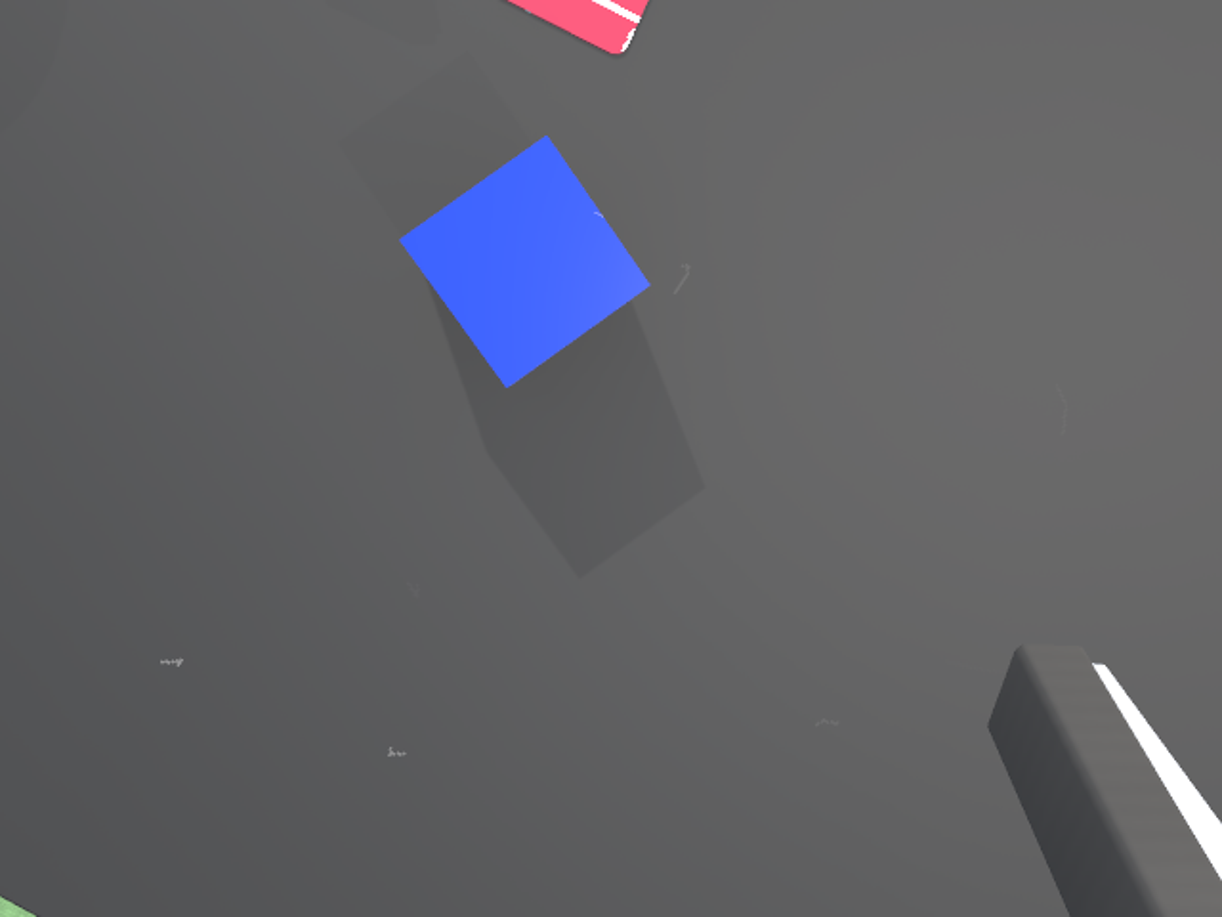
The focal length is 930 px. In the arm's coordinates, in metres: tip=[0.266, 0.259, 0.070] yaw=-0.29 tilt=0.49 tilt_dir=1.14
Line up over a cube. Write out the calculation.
Cube: pixel (526, 262)
Spot straight below the gripper: (507, 491)
Error right in the picture: about 0.003 m
Error up in the picture: about 0.049 m
Picture right, in the arm's axes = (cos(yaw), sin(yaw)) = (cos(-0.29), sin(-0.29)) = (0.958, -0.286)
Picture up, in the arm's axes = (-sin(yaw), cos(yaw)) = (0.286, 0.958)
Move = error right * picture right + error up * picture up = 0.003 * (0.958, -0.286) + 0.049 * (0.286, 0.958) = (0.017, 0.046) m
New position = tip + move = (0.266, 0.259) + (0.017, 0.046) = (0.283, 0.305) m
Distance to move = sqrt(0.017^2 + 0.046^2) = 0.049 m
Lined up to begin with (within 0.02 m)? 0.049 >= 0.02, so no
